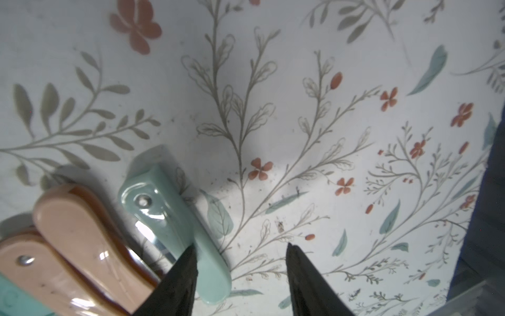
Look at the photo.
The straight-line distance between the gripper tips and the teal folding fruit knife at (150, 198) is 5.6 cm.
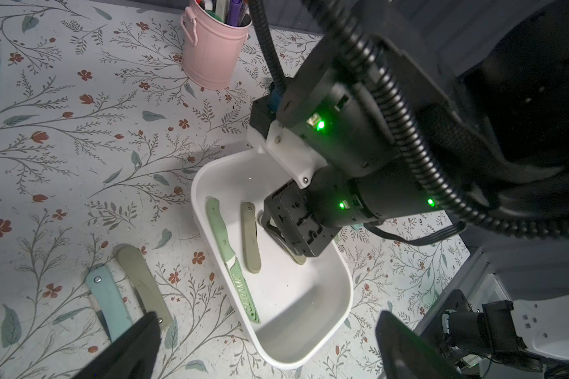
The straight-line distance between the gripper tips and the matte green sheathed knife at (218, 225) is 23.8 cm.
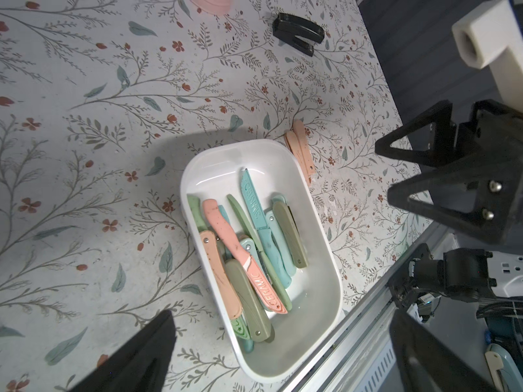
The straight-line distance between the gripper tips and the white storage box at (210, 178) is 23.5 cm.
